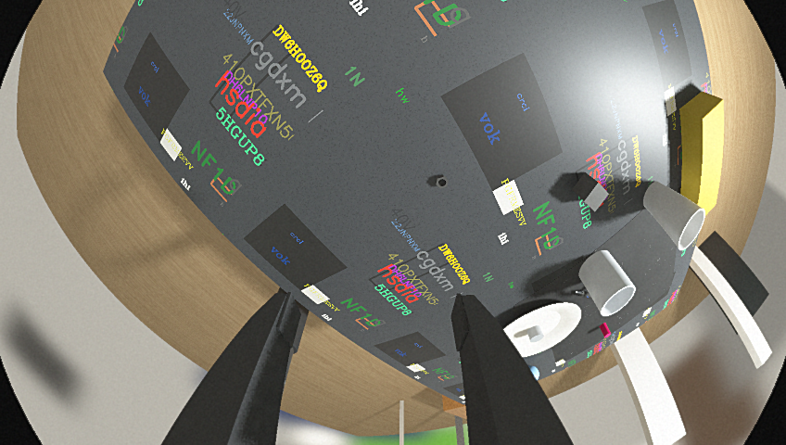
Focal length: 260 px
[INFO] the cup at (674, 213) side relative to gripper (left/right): right
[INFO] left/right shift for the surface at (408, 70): 0.9 inches to the right
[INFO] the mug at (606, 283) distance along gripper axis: 4.7 inches
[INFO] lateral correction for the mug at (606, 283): right
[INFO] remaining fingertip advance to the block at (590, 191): 6.2 inches
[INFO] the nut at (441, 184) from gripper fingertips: 7.9 inches
